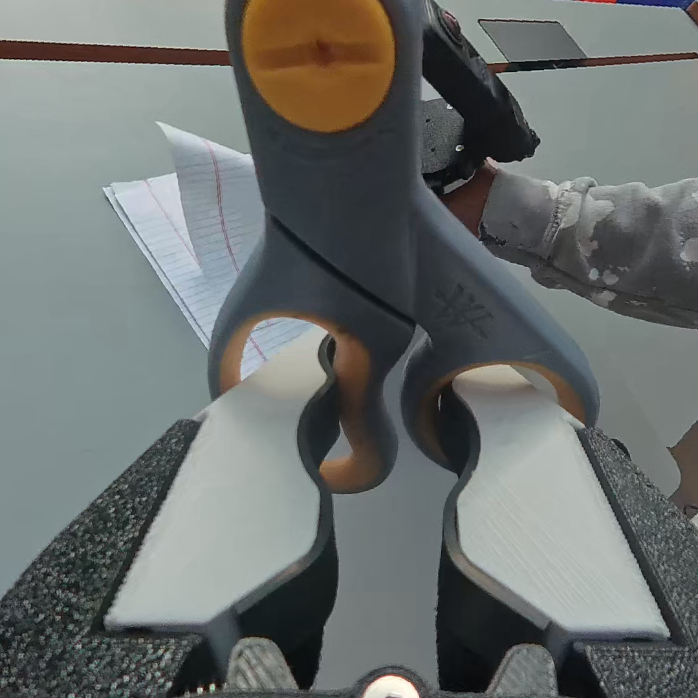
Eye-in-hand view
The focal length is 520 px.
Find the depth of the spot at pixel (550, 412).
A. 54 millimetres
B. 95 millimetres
B.

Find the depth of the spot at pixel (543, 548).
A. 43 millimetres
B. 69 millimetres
B.

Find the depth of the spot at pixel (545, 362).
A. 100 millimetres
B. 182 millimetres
A.

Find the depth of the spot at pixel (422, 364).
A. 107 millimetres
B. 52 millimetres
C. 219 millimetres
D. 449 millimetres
A.

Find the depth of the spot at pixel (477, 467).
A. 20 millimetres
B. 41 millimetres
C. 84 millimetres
C.

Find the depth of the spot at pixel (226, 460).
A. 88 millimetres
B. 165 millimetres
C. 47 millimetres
A.

